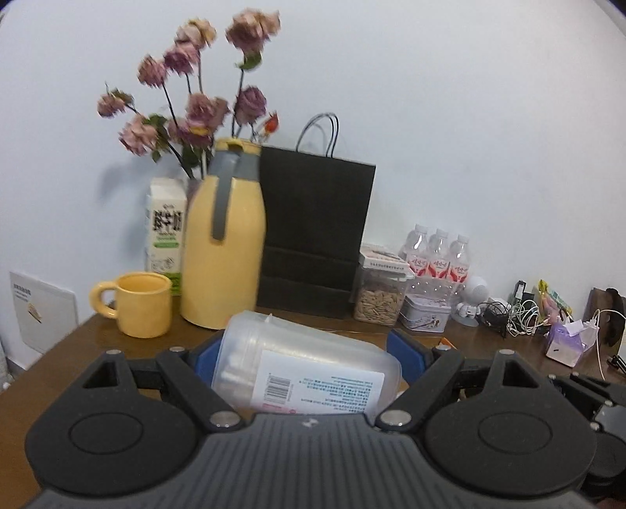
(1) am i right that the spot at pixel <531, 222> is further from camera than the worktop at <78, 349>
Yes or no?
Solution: Yes.
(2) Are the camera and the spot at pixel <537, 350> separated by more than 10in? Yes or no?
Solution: Yes.
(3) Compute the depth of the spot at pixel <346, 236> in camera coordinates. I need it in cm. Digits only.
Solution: 58.1
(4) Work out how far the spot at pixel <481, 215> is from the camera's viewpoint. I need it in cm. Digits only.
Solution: 69.7
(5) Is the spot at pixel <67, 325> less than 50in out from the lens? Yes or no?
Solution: Yes.
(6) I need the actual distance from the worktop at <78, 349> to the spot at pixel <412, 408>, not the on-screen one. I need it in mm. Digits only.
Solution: 439
